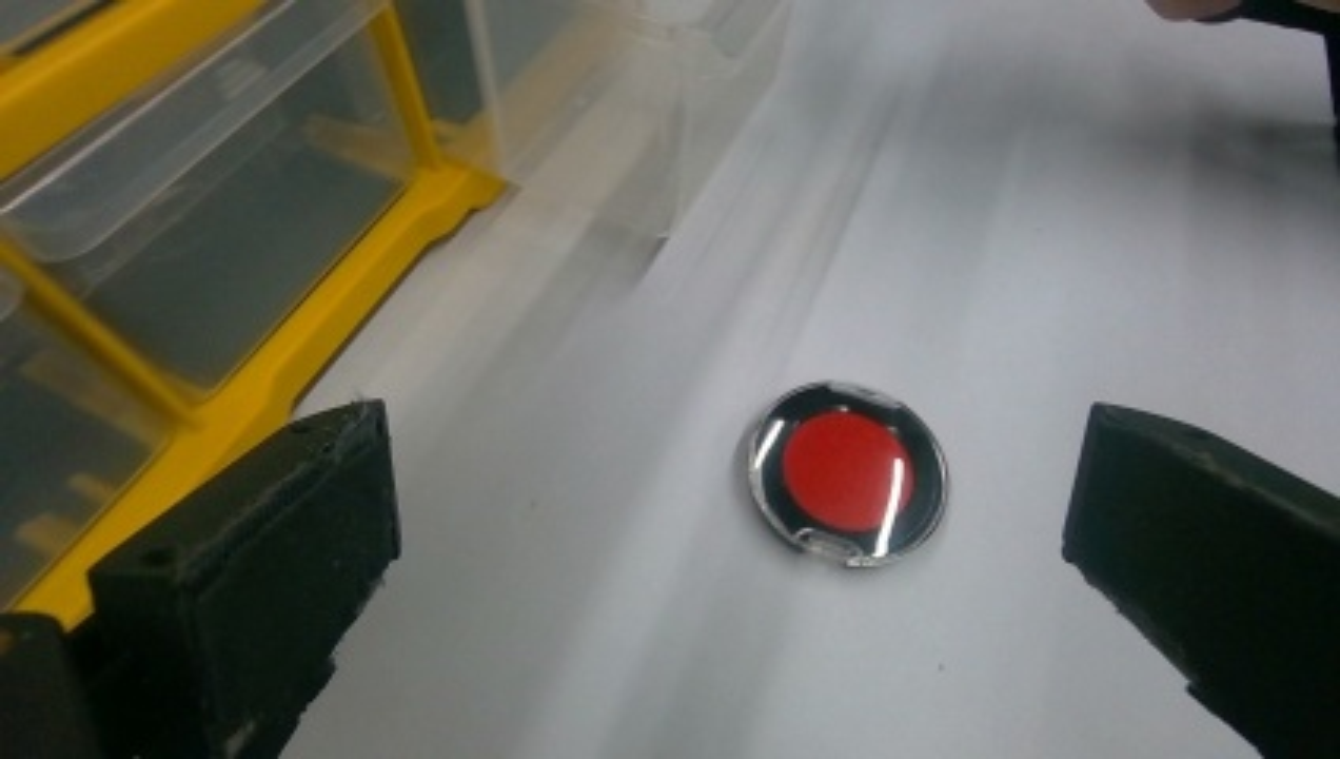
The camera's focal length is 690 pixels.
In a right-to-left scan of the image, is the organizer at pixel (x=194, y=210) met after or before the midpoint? After.
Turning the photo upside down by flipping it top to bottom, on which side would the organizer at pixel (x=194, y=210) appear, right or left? Left.
